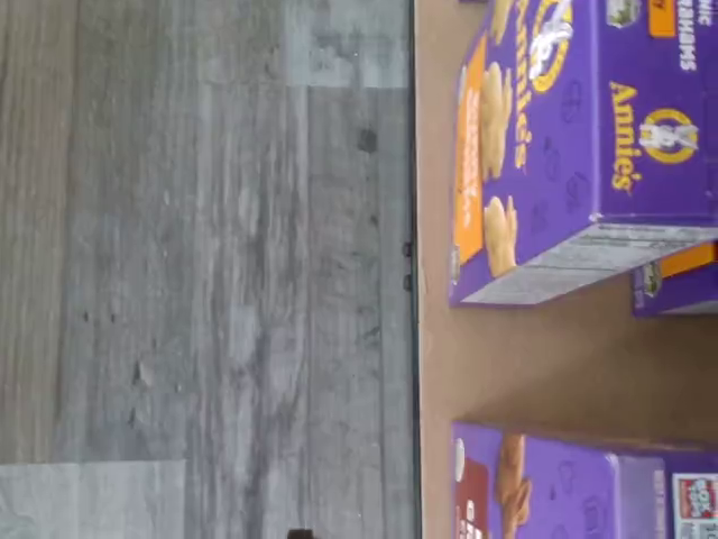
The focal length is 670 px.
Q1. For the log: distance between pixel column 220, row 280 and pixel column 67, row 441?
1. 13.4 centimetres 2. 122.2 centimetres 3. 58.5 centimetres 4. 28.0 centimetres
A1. 1

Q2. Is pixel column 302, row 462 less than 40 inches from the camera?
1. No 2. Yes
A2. 2

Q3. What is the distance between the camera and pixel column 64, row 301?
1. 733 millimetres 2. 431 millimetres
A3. 2

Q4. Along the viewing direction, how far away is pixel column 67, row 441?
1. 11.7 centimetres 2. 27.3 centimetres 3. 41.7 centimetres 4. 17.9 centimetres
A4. 3

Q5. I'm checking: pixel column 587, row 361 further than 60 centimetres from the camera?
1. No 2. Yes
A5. 1

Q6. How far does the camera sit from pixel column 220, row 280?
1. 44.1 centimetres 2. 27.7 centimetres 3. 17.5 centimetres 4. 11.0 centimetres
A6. 1

